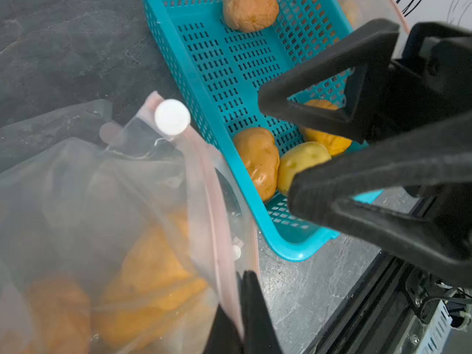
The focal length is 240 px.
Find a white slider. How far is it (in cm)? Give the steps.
Pixel: (171, 117)
Opposite edges: (158, 104), (184, 130)
Size in pixels = √((184 − 158)² + (130 − 104)²) = 37 px
Real size ≈ 1.7 cm
Distance from the camera = focal length × real size / size in pixels = 240 × 1.7 / 37 = 11.0 cm
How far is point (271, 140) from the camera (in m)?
0.289
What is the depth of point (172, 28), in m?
0.216
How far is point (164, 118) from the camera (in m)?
0.117
